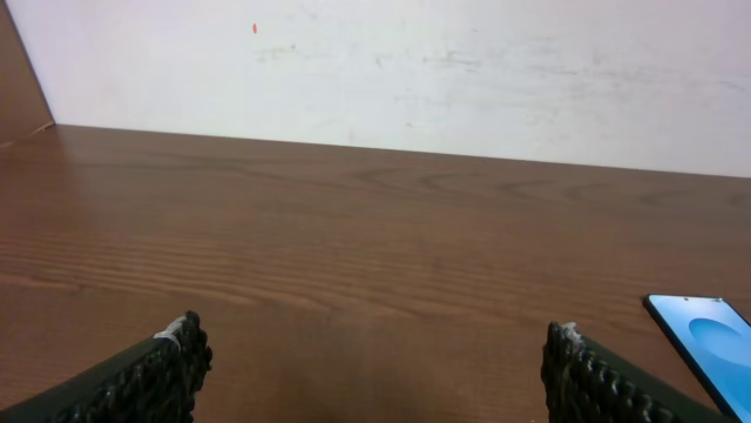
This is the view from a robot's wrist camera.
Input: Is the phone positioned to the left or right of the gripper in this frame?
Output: right
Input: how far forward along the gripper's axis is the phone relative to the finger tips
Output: 17.2 cm
